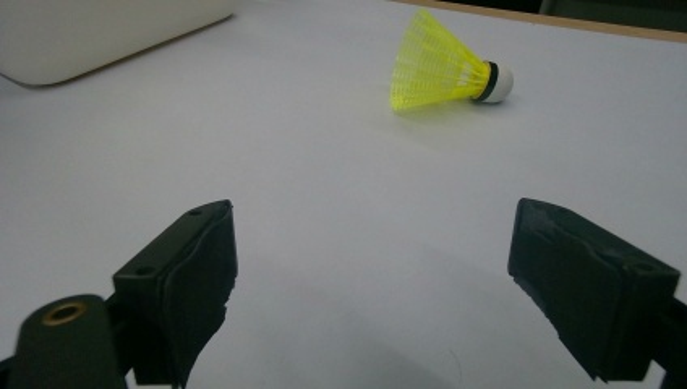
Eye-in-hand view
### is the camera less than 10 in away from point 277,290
Yep

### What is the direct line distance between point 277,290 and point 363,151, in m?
Roughly 0.10 m in a straight line.

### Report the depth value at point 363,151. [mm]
Its depth is about 218 mm.

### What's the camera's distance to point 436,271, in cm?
Roughly 15 cm.

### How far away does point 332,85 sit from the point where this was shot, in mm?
283 mm from the camera.

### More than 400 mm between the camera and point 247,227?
Nope

